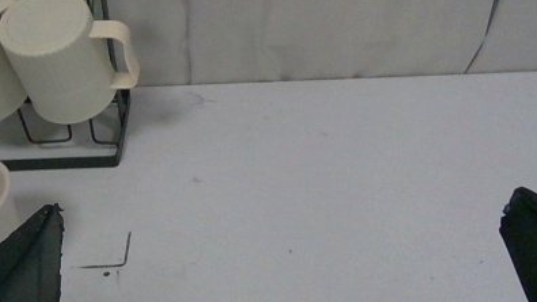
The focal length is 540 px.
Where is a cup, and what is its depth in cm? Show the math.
Pixel: (52, 39)
Edges: (19, 77), (123, 23)
Span in pixels = √((123 − 19)² + (77 − 23)²) = 117 px
True span ≈ 9.5 cm
Distance from the camera = focal length × true span / span in pixels = 540 × 9.5 / 117 = 43.8 cm
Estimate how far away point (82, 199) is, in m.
0.487
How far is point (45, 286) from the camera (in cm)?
9.0
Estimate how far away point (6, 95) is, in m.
0.469
